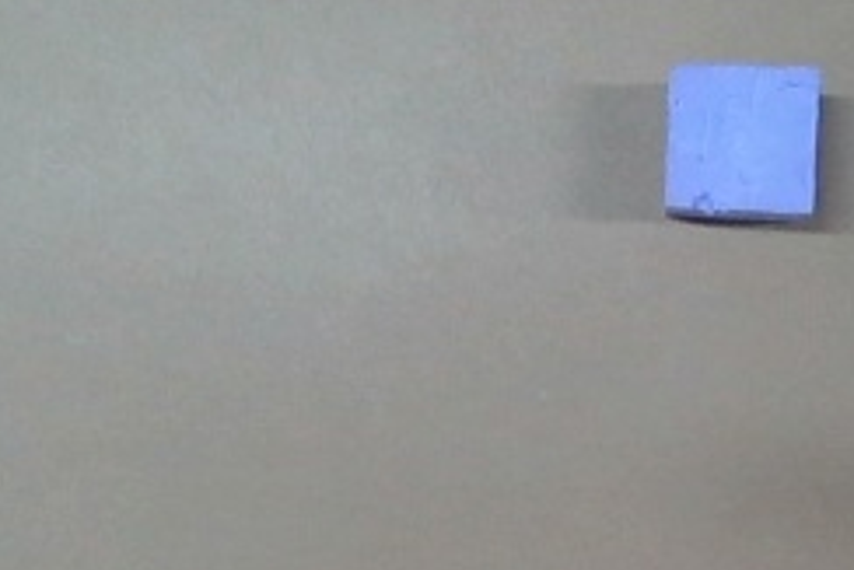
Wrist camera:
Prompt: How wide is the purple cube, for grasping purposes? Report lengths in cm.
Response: Around 6.3 centimeters, I'd say.

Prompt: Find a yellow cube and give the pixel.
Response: I don't see the yellow cube anywhere in the frame.

